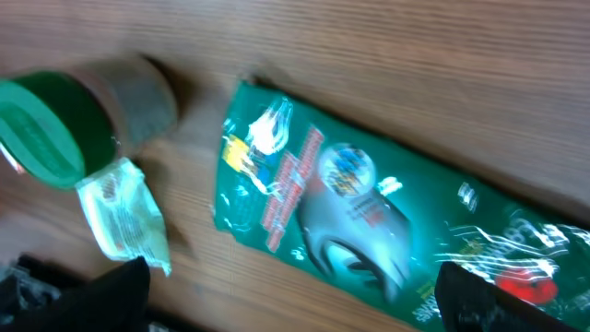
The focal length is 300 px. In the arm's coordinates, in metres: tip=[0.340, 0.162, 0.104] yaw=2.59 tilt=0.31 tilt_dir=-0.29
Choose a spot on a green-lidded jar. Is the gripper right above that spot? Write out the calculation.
Green-lidded jar: pixel (55, 114)
Spot straight below the gripper: (343, 146)
Error right in the picture ~ -0.130 m
Error up in the picture ~ 0.028 m
Picture right, in the arm's axes = (cos(yaw), sin(yaw)) = (cos(2.59), sin(2.59)) = (-0.852, 0.524)
Picture up, in the arm's axes = (-sin(yaw), cos(yaw)) = (-0.524, -0.852)
Move = error right * picture right + error up * picture up = -0.130 * (-0.852, 0.524) + 0.028 * (-0.524, -0.852) = (0.096, -0.092) m
Target = tip + move = (0.340, 0.162) + (0.096, -0.092) = (0.436, 0.070) m
Distance to move = sqrt(0.096**2 + (-0.092)**2) = 0.133 m
Lined up (within 0.02 m)? 0.133 >= 0.02, so no
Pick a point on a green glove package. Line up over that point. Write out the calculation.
Green glove package: pixel (369, 212)
Spot straight below the gripper: (343, 146)
Error right in the picture ~ 0.020 m
Error up in the picture ~ -0.040 m
Picture right, in the arm's axes = (cos(yaw), sin(yaw)) = (cos(2.59), sin(2.59)) = (-0.852, 0.524)
Picture up, in the arm's axes = (-sin(yaw), cos(yaw)) = (-0.524, -0.852)
Move = error right * picture right + error up * picture up = 0.020 * (-0.852, 0.524) + (-0.040) * (-0.524, -0.852) = (0.004, 0.045) m
Target = tip + move = (0.340, 0.162) + (0.004, 0.045) = (0.344, 0.207) m
Distance to move = sqrt(0.004**2 + 0.045**2) = 0.045 m
Lined up before moving (within 0.02 m)? 0.045 >= 0.02, so no
